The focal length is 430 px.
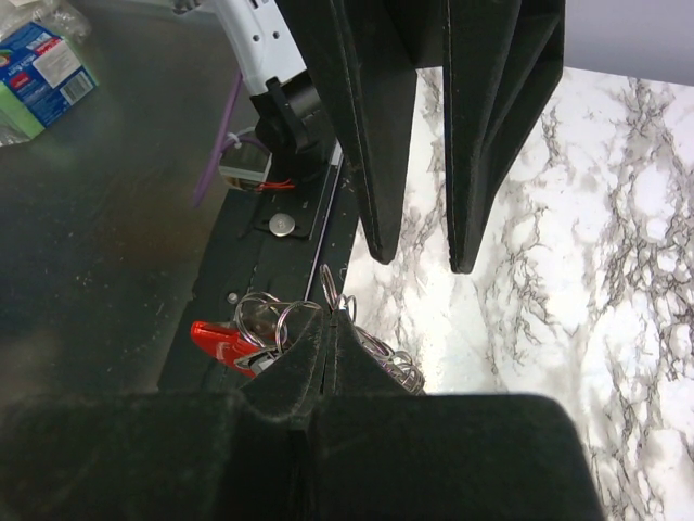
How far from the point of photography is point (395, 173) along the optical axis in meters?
0.15

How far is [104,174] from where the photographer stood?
52.9 cm

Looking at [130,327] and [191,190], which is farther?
[191,190]

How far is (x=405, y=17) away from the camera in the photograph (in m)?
0.14

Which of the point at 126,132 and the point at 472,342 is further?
the point at 126,132

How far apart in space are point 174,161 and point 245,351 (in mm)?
435

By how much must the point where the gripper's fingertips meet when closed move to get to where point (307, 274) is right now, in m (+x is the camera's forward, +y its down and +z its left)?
(0.331, -0.007, 0.042)

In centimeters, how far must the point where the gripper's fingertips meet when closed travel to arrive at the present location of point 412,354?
31.3

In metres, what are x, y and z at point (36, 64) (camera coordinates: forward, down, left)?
(0.508, -0.239, 0.378)

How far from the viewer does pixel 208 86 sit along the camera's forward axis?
23.17 inches

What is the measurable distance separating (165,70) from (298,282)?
0.38 meters

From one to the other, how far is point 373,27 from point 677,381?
491mm

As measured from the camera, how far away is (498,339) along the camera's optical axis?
0.45 m

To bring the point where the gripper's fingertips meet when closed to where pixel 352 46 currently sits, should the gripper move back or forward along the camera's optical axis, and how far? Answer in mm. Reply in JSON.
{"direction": "back", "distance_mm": 35}

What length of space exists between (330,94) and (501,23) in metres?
0.05

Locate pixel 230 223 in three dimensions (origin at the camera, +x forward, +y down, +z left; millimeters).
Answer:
(501, -47, 141)

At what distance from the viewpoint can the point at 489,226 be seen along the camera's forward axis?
505 mm

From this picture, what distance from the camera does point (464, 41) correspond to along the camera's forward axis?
101 mm

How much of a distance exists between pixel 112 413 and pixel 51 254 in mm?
556

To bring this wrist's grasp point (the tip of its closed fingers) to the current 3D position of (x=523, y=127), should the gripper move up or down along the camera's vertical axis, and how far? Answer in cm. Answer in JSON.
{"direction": "up", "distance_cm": 6.5}

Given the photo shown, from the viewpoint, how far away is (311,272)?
47.9 centimetres

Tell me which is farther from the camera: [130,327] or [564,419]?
[130,327]

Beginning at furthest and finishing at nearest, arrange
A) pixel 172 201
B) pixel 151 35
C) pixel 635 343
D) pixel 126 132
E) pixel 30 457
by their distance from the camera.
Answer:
1. pixel 151 35
2. pixel 126 132
3. pixel 172 201
4. pixel 635 343
5. pixel 30 457

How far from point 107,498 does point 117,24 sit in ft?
2.59

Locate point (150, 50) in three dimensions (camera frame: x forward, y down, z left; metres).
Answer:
(0.616, -0.310, 0.292)

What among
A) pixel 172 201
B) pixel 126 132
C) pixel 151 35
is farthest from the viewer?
pixel 151 35

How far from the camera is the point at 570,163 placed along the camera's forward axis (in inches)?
21.36
